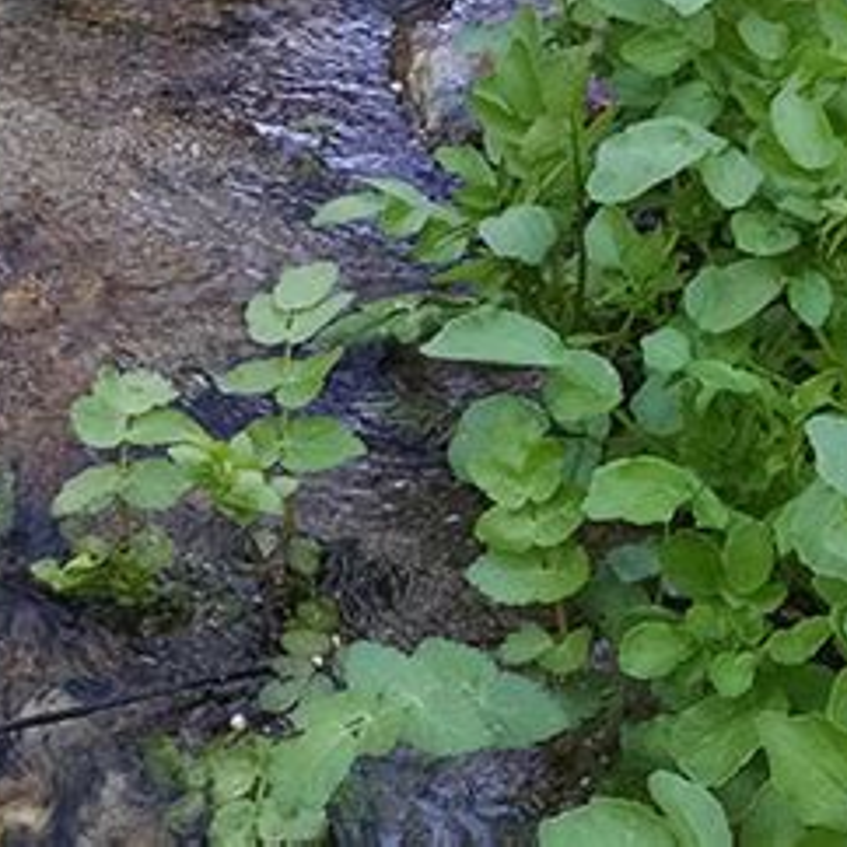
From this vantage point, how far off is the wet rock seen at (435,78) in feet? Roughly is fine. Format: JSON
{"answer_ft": 5}
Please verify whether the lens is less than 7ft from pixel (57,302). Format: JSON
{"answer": true}
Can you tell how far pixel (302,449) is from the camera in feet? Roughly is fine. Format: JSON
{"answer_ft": 3}
